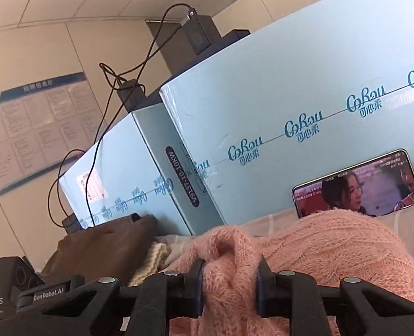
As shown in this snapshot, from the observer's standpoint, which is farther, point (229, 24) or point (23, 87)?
point (229, 24)

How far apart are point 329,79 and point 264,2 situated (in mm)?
4109

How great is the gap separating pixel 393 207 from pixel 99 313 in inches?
13.67

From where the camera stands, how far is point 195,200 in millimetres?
543

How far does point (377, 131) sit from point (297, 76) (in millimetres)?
123

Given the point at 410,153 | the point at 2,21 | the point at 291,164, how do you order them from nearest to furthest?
1. the point at 410,153
2. the point at 291,164
3. the point at 2,21

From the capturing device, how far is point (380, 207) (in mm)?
316

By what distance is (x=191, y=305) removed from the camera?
0.090 meters

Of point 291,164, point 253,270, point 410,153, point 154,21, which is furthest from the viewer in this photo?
point 154,21

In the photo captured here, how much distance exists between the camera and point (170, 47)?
12.134 ft

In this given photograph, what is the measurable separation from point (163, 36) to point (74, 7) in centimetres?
144.6

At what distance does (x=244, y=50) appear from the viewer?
373mm

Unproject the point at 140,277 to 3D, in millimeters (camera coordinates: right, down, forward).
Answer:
(-104, 165, 427)

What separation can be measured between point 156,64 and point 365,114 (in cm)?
339.1

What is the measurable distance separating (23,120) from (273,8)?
11.202ft

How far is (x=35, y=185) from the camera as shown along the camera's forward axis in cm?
200.2

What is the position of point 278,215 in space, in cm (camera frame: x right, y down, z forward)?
(10.2, 6.7, 41.0)

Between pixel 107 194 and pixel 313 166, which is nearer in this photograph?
pixel 313 166

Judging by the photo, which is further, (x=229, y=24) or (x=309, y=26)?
(x=229, y=24)

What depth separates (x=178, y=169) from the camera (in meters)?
0.535

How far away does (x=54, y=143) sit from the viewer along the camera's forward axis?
7.289ft

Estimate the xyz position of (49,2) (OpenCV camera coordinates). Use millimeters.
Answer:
(-1429, -1501, 2097)

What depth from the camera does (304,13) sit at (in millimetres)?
327
